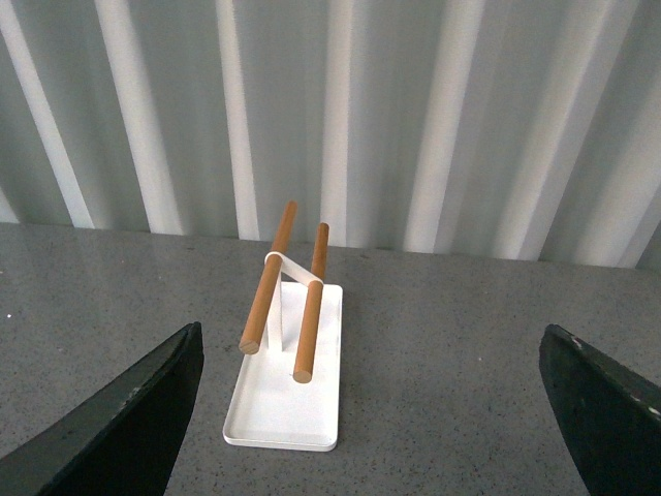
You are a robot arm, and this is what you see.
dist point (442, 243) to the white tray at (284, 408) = 40.3 centimeters
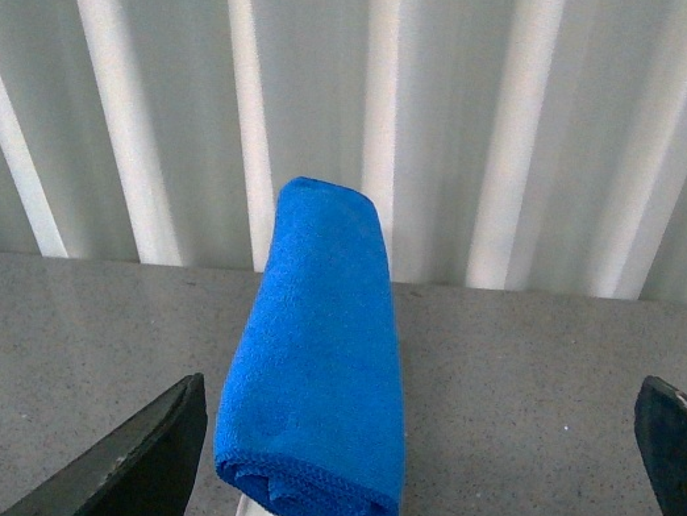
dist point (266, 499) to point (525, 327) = 41.6 centimeters
